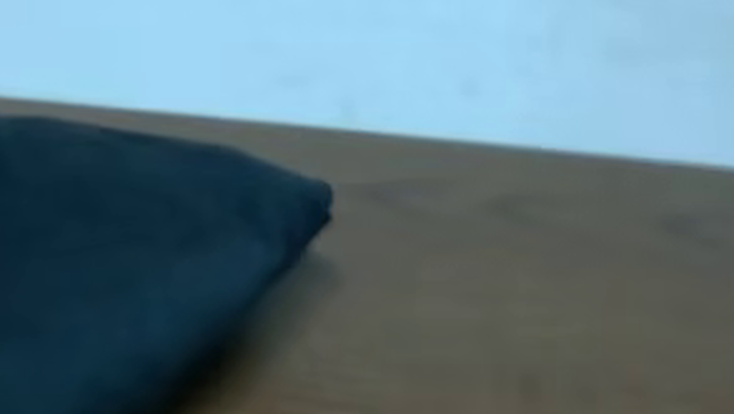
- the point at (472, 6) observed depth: 23 in
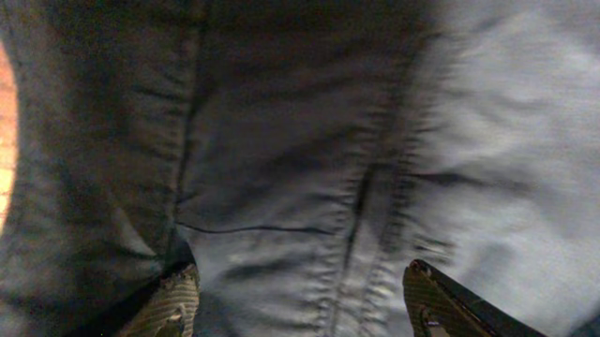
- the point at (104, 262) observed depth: 4 in
